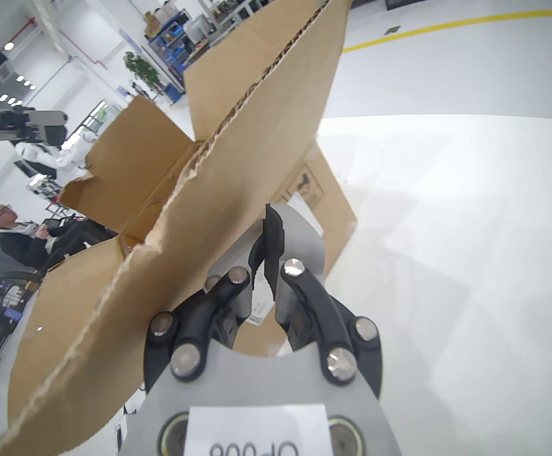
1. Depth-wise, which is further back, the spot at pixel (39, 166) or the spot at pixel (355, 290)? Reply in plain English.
Checking the spot at pixel (39, 166) against the spot at pixel (355, 290), the farther from the camera turns out to be the spot at pixel (39, 166).
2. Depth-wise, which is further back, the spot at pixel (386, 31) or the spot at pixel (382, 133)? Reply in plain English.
Checking the spot at pixel (386, 31) against the spot at pixel (382, 133), the farther from the camera turns out to be the spot at pixel (386, 31).
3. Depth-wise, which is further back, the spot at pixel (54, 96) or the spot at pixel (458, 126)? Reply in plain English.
Checking the spot at pixel (54, 96) against the spot at pixel (458, 126), the farther from the camera turns out to be the spot at pixel (54, 96).
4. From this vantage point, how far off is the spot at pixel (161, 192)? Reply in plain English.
The spot at pixel (161, 192) sits 40.1 cm from the camera.
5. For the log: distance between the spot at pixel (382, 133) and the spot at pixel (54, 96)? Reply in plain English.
The distance from the spot at pixel (382, 133) to the spot at pixel (54, 96) is 794.6 cm.
